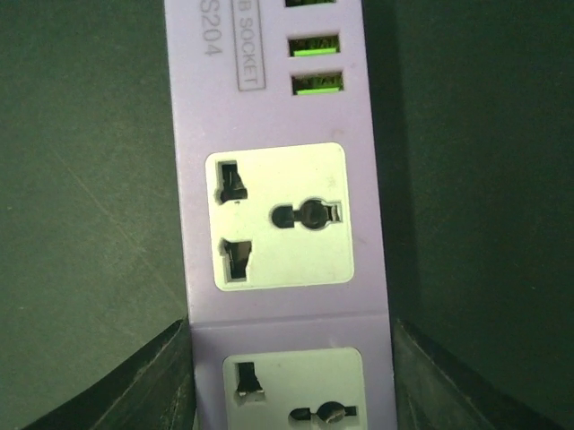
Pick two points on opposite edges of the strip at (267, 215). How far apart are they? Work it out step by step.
Physical span ≈ 4.8 cm
Edge pixels: (181, 222), (380, 207)
Span in the image = √((380 - 181)² + (222 - 207)²) = 200 px
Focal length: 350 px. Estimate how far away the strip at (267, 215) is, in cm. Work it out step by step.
Depth = focal length × physical span / span in the image = 350 × 4.8 / 200 = 8.4 cm
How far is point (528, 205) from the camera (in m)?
0.110
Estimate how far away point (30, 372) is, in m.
0.118
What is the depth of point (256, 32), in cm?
8.6
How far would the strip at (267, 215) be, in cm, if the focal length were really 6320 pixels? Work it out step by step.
Depth = focal length × physical span / span in the image = 6320 × 4.8 / 200 = 151.7 cm
